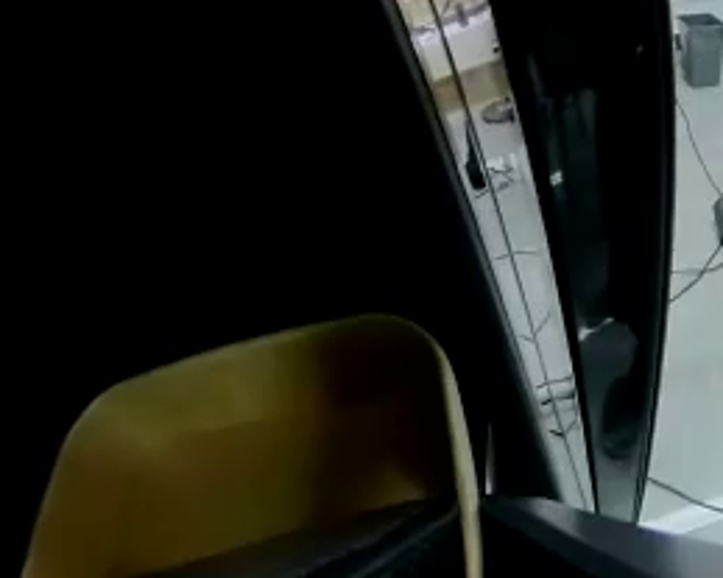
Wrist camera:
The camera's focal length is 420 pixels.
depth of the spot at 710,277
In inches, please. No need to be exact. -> Looking through the camera, the spot at 710,277 is about 32 inches away.
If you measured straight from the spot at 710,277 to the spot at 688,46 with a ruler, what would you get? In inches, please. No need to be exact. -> The Euclidean distance from the spot at 710,277 to the spot at 688,46 measures 50 inches.
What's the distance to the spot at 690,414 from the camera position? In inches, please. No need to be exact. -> The camera is separated from the spot at 690,414 by 25 inches.
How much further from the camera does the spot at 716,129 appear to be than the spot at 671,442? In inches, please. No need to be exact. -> The front-to-back separation from the spot at 671,442 back to the spot at 716,129 is 20 inches.
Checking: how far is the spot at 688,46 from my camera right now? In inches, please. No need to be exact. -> From the viewpoint of this photo, the spot at 688,46 is 51 inches away.
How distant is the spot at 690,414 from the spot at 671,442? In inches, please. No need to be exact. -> The segment joining the spot at 671,442 and the spot at 690,414 has a length of 3 inches.
